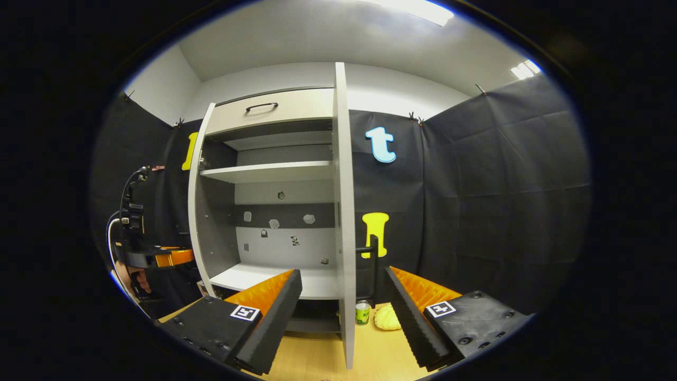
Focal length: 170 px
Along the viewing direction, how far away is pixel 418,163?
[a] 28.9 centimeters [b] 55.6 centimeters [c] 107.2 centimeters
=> c
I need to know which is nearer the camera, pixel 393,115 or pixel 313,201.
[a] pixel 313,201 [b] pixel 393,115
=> a
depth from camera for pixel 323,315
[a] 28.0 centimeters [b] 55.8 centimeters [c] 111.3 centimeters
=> b
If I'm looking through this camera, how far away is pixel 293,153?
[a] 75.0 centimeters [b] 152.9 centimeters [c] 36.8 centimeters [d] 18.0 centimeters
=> a
